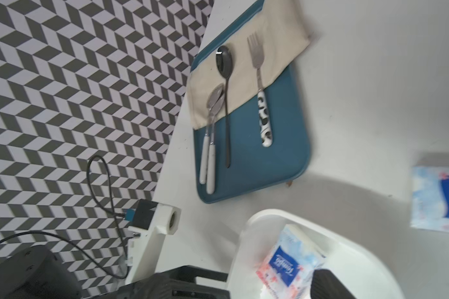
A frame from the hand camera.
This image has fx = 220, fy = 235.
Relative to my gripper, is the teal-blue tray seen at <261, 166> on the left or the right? right
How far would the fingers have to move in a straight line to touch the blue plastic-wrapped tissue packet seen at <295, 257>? 16.9 cm
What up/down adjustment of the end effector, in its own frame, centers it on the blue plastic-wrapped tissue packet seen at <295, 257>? down by 11.1 cm
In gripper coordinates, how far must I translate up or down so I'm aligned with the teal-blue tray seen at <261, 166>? down by 7.2 cm
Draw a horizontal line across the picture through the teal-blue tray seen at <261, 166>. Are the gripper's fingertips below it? yes
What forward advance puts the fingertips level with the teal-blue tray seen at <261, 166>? 21.3 cm
